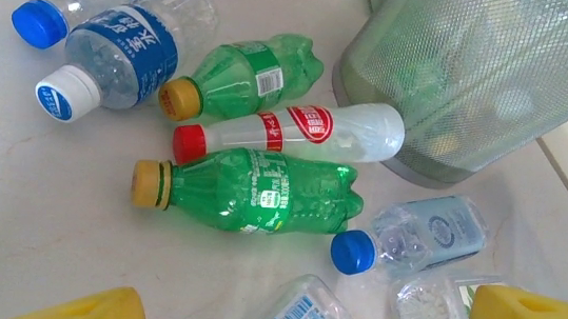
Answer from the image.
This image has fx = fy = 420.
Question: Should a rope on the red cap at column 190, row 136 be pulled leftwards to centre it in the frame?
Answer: no

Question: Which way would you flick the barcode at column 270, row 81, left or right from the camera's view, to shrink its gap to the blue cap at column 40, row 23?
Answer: left

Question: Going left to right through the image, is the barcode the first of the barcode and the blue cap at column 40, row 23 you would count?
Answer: no

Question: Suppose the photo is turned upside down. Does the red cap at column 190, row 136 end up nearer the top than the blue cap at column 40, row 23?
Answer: yes

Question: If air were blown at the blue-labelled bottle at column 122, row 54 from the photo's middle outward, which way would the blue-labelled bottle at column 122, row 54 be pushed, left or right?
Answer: left

